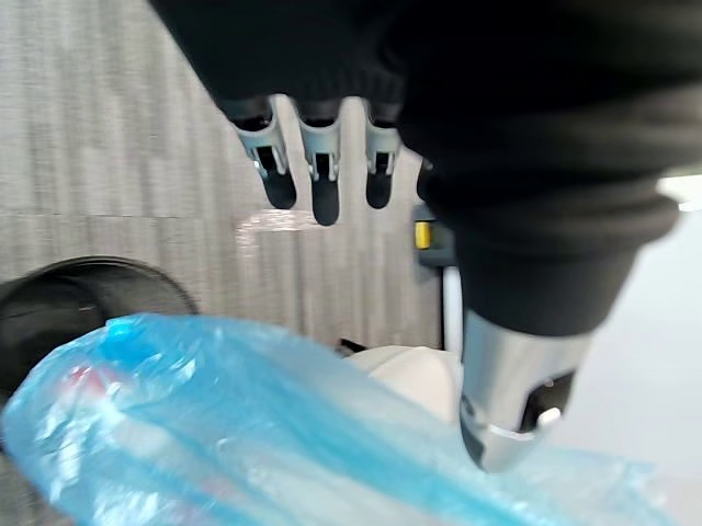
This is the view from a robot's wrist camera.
camera-to-surface at (302,66) distance	65 millimetres
camera range to the surface at (464,435)	77 millimetres
the surface at (179,82) depth value	626 millimetres
farther one between the surface at (324,64) and the surface at (380,148)	the surface at (380,148)
camera depth of the surface at (236,84)	77 millimetres
the surface at (638,54) z-depth	36 millimetres
3D distance between the surface at (236,84) and the surface at (464,435)	97 millimetres
dist the surface at (380,148) to the surface at (302,66)	68 millimetres
